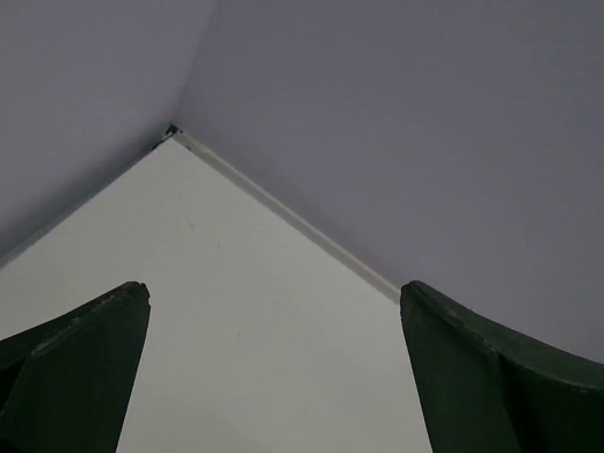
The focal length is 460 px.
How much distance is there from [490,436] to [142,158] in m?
0.741

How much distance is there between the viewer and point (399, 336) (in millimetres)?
762

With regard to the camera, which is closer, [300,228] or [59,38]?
[59,38]

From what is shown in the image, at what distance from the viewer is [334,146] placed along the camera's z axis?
2.365ft

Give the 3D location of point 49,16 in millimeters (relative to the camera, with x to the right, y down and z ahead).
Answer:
(-216, -179, 386)

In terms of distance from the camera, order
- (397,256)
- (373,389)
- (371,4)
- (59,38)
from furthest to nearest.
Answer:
1. (397,256)
2. (373,389)
3. (371,4)
4. (59,38)

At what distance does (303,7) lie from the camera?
61.8cm

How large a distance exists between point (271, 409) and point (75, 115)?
0.430 metres

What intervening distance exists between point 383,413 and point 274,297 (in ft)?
0.765

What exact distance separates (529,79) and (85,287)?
60.6 cm

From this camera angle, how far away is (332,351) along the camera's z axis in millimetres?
676

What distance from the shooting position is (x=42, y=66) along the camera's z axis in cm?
41.6

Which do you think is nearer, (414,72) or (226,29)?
(414,72)

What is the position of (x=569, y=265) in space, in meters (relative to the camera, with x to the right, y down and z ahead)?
(0.406, 0.060, 0.689)

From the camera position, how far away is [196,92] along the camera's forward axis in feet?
2.482

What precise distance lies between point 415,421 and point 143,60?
0.637 metres

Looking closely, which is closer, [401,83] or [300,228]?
[401,83]

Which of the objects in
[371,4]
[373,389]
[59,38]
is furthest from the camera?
[373,389]

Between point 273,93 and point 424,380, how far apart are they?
63.6 centimetres

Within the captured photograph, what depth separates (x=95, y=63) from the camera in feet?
1.604

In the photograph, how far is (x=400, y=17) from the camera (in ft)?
1.905

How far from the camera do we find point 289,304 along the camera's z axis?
690 mm

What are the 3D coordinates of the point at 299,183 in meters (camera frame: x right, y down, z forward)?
(-0.004, -0.073, 0.788)
